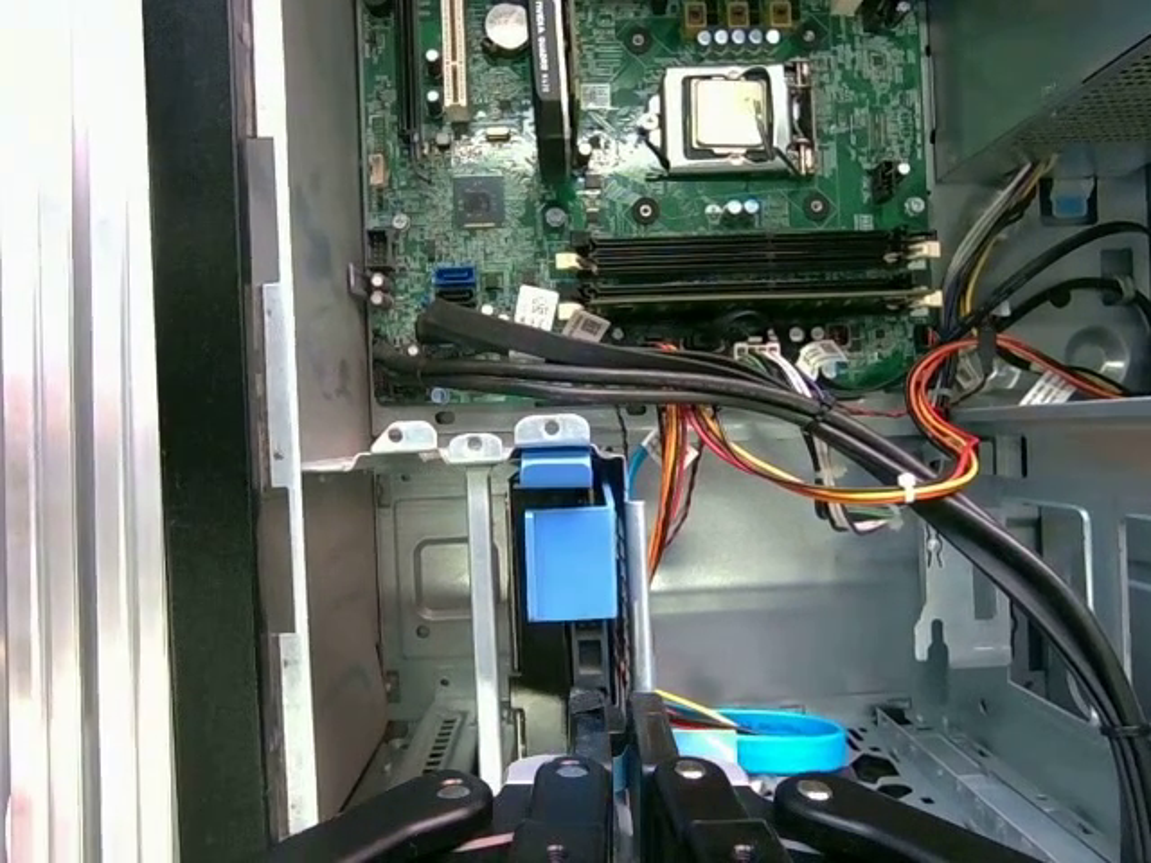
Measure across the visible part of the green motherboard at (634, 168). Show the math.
Real size: about 24.6 cm
Edges: (364, 174), (925, 163)
Size in pixels = sqrt((925 - 364)^2 + (174 - 163)^2) = 561 px
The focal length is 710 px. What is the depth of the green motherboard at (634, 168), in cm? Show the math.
Distance = focal length * real size / size in pixels = 710 * 24.6 / 561 = 31.1 cm
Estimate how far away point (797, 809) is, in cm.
10.1
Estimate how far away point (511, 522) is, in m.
0.170
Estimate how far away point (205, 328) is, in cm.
14.8
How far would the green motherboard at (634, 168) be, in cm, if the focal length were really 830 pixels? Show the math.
Distance = focal length * real size / size in pixels = 830 * 24.6 / 561 = 36.4 cm
